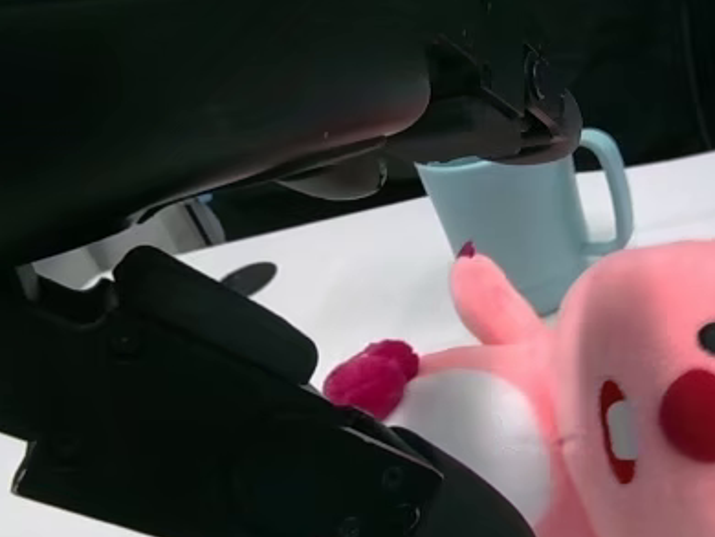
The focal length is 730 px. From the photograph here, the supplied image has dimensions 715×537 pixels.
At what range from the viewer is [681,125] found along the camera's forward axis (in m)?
0.749

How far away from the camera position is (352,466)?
0.102m

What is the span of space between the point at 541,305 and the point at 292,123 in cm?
34.7

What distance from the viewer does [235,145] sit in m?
0.078

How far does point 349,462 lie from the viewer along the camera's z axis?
102 mm

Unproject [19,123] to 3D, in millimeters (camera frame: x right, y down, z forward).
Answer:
(-28, -12, 66)

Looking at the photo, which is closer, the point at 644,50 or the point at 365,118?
the point at 365,118

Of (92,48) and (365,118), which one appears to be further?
(365,118)

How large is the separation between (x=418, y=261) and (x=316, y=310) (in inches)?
3.04

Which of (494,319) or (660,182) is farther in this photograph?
(660,182)

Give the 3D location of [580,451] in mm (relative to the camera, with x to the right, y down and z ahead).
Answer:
(65, 54, 204)

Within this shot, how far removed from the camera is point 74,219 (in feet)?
0.237

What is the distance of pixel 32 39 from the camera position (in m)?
0.065

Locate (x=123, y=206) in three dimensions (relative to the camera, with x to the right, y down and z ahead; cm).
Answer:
(-2.3, -0.6, 7.4)

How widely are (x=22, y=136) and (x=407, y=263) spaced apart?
17.36 inches

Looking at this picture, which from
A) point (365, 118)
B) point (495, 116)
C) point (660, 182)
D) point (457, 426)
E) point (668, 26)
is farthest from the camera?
point (668, 26)

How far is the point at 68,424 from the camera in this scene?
0.285 feet

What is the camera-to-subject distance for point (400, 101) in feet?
0.308

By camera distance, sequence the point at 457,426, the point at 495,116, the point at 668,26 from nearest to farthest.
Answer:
the point at 495,116, the point at 457,426, the point at 668,26

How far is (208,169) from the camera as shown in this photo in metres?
0.078

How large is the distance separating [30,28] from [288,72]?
0.082 ft

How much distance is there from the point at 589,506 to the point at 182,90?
17.9 cm
